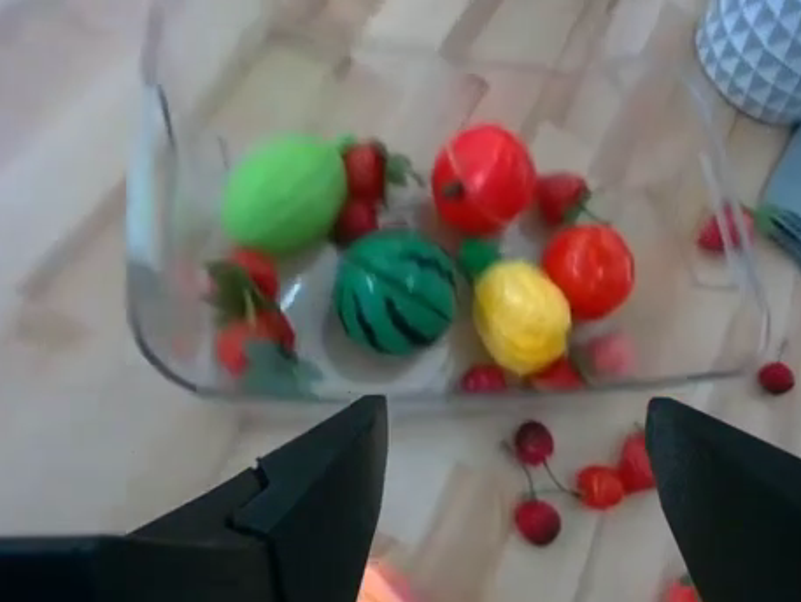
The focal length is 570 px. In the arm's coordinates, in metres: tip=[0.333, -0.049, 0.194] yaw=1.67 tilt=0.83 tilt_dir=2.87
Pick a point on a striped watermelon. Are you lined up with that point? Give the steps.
Striped watermelon: at (395, 286)
Going straight down, the gripper lands at: (347, 507)
Offset right in the image ≈ 0.003 m
Offset up in the image ≈ 0.089 m
Image right, in the arm's axes = (cos(yaw), sin(yaw)) = (cos(1.67), sin(1.67)) = (-0.099, 0.995)
Image up, in the arm's axes = (-sin(yaw), cos(yaw)) = (-0.995, -0.099)
Move = offset right × image right + offset up × image up = 0.003 × (-0.099, 0.995) + 0.089 × (-0.995, -0.099) = (-0.089, -0.006) m
New position = tip + move = (0.333, -0.049) + (-0.089, -0.006) = (0.244, -0.055) m
Distance to move = √((-0.089)² + (-0.006)²) = 0.089 m
Lined up (within 0.02 m)? 0.089 ≥ 0.02, so no
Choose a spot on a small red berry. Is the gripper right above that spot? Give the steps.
Small red berry: at (535, 515)
Going straight down, the gripper lands at: (347, 507)
Offset right in the image ≈ 0.091 m
Offset up in the image ≈ -0.002 m
Image right, in the arm's axes = (cos(yaw), sin(yaw)) = (cos(1.67), sin(1.67)) = (-0.099, 0.995)
Image up, in the arm's axes = (-sin(yaw), cos(yaw)) = (-0.995, -0.099)
Move = offset right × image right + offset up × image up = 0.091 × (-0.099, 0.995) + (-0.002) × (-0.995, -0.099) = (-0.007, 0.091) m
New position = tip + move = (0.333, -0.049) + (-0.007, 0.091) = (0.326, 0.042) m
Distance to move = √((-0.007)² + 0.091²) = 0.091 m
Lined up (within 0.02 m)? 0.091 ≥ 0.02, so no
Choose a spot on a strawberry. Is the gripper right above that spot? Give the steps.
Strawberry: at (561, 186)
Going straight down, the gripper lands at: (347, 507)
Offset right in the image ≈ 0.105 m
Offset up in the image ≈ 0.181 m
Image right, in the arm's axes = (cos(yaw), sin(yaw)) = (cos(1.67), sin(1.67)) = (-0.099, 0.995)
Image up, in the arm's axes = (-sin(yaw), cos(yaw)) = (-0.995, -0.099)
Move = offset right × image right + offset up × image up = 0.105 × (-0.099, 0.995) + 0.181 × (-0.995, -0.099) = (-0.190, 0.087) m
New position = tip + move = (0.333, -0.049) + (-0.190, 0.087) = (0.143, 0.038) m
Distance to move = √((-0.190)² + 0.087²) = 0.209 m
Lined up (within 0.02 m)? 0.209 ≥ 0.02, so no
